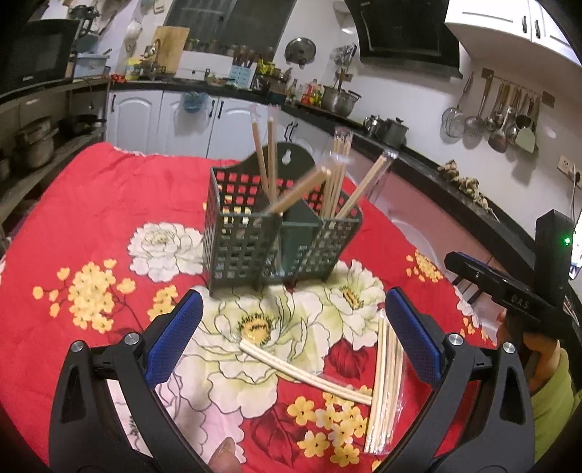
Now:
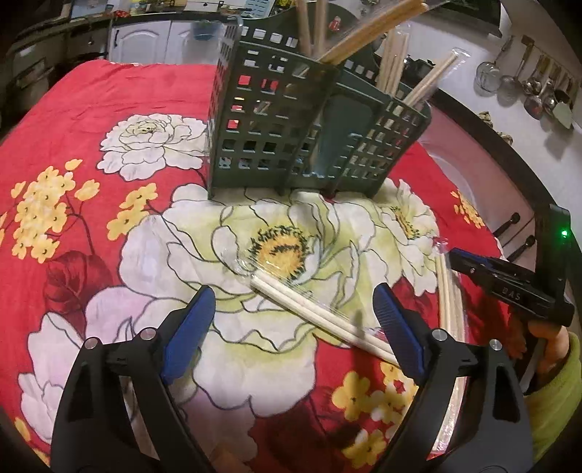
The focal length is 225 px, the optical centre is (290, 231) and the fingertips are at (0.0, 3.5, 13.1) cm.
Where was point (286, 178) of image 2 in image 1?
[259, 279]
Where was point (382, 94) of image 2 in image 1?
[318, 219]
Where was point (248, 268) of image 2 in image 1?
[237, 338]
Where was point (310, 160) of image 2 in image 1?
[274, 265]
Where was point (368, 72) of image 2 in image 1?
[313, 195]
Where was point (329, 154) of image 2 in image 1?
[287, 259]
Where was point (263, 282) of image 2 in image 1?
[245, 346]
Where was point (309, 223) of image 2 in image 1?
[273, 309]
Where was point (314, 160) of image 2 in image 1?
[277, 265]
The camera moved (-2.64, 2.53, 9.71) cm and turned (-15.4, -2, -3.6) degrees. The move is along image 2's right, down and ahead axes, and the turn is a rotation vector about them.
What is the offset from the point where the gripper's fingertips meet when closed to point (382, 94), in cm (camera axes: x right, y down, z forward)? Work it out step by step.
Same point in image 1: (318, 219)
Lens distortion: too large to triangulate
Depth by eye ≈ 13.2 cm
Right of the camera ≈ 6.7 cm
Down from the camera ≈ -10.0 cm
From the fingertips = (right, down, depth) - fingertips = (6.7, -10.0, 13.2) - (0.0, 3.5, 13.1) = (6.7, -13.5, 0.1) cm
Between the fingers? no
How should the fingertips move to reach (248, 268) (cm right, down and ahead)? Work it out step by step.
Same point in image 1: (237, 338)
Lens distortion: too large to triangulate
Depth by eye ≈ 12.5 cm
Right of the camera = (x - centre x) × depth / focal length = (248 - 290) × 12.5 / 225 = -2.3 cm
Down from the camera = (y - centre y) × depth / focal length = (268 - 231) × 12.5 / 225 = 2.1 cm
From the fingertips = (right, down, depth) - fingertips = (-2.3, 2.1, 12.5) - (0.0, 3.5, 13.1) = (-2.3, -1.4, -0.6) cm
Between the fingers? maybe
